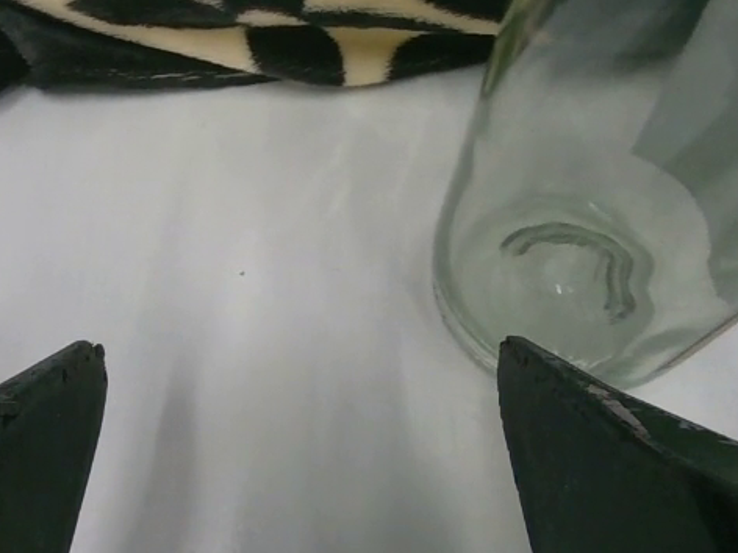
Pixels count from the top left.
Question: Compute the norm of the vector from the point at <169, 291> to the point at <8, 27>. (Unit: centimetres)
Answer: 11.3

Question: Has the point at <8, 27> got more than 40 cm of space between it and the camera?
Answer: Nope

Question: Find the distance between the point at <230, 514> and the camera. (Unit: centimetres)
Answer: 18.3

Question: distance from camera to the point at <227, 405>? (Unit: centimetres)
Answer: 19.6

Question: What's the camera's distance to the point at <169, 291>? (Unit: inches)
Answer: 8.3

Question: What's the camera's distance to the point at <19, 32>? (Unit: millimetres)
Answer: 225

